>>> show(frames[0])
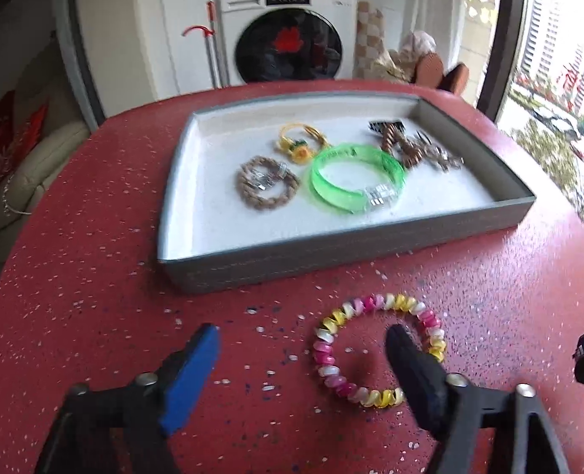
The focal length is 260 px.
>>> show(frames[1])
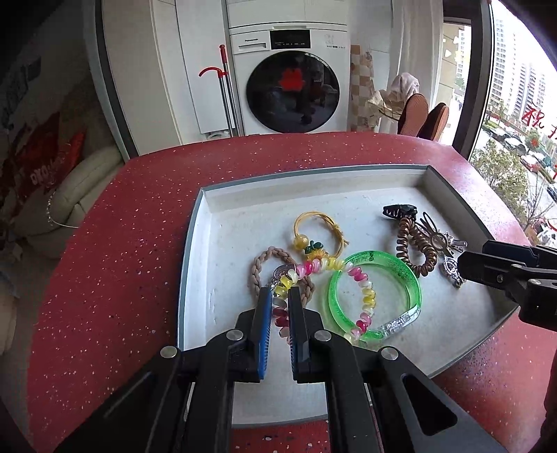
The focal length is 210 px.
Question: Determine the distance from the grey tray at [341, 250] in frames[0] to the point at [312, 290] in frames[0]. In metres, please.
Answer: 0.029

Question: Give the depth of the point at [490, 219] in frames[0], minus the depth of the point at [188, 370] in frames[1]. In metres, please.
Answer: 0.093

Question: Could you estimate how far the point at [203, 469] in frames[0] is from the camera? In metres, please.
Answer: 0.083

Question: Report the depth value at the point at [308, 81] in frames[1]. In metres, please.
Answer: 0.888

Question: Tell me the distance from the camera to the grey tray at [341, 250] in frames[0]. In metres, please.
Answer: 0.142

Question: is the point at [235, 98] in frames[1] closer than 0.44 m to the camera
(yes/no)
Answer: No.

